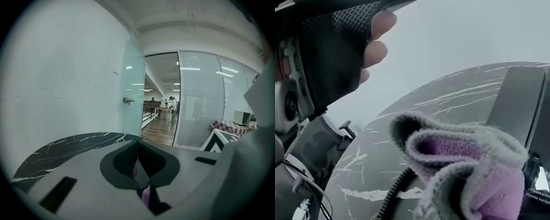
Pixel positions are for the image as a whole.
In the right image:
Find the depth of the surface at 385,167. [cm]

26.5 centimeters

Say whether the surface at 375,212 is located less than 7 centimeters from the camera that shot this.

No

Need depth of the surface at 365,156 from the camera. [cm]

34.9 centimeters

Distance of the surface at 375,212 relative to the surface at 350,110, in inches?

47.2 inches

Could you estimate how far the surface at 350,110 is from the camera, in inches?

50.0 inches

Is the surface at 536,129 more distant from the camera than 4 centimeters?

Yes

